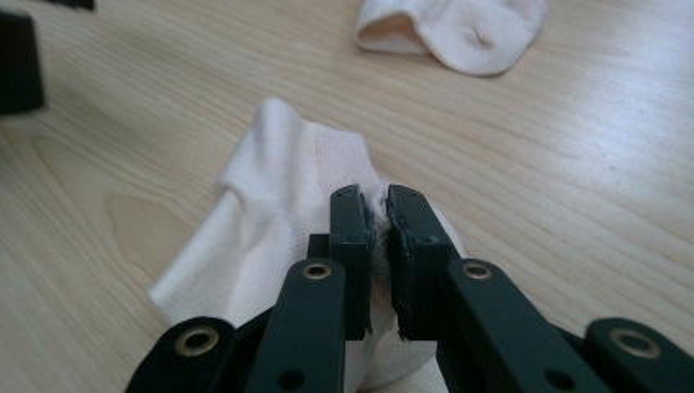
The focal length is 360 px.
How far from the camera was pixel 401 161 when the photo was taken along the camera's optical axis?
0.496ft

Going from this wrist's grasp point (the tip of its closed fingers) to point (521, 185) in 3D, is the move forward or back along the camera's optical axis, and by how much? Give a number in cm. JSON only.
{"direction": "forward", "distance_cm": 3.0}

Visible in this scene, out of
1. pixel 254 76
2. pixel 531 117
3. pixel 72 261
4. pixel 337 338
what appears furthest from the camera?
pixel 254 76

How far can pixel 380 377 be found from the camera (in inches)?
3.42

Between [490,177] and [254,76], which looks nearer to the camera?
[490,177]

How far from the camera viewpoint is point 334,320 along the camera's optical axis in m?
0.057

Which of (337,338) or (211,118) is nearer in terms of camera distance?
(337,338)

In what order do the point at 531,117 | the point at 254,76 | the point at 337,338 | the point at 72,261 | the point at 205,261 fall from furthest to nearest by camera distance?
1. the point at 254,76
2. the point at 531,117
3. the point at 72,261
4. the point at 205,261
5. the point at 337,338

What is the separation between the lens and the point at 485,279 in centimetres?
6.8

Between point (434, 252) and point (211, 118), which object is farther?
point (211, 118)

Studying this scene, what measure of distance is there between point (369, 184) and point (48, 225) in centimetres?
12.7

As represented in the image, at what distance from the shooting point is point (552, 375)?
0.047 metres

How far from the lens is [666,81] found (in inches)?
6.98

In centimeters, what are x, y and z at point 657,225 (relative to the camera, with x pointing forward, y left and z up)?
(13.0, -11.5, -1.0)

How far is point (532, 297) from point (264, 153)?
0.097 m

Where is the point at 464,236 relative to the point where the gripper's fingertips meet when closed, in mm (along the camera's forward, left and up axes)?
(17, -34, -6)

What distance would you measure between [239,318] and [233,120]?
4.18 inches

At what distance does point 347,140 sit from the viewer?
0.108m

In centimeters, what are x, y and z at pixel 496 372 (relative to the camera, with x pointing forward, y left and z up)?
(5.1, -2.2, -2.5)

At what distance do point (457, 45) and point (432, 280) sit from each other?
0.153 m

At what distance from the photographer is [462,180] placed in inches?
5.69

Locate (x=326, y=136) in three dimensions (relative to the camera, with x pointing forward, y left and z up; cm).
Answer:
(10.8, 0.6, 1.8)

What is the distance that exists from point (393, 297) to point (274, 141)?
0.177 feet

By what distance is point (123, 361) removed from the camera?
0.351 ft

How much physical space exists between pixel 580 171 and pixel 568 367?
0.404 ft

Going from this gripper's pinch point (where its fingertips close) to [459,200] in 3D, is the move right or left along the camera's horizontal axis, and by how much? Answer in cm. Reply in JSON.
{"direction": "right", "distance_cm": 3.5}

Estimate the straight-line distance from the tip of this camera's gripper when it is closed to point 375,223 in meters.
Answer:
0.022
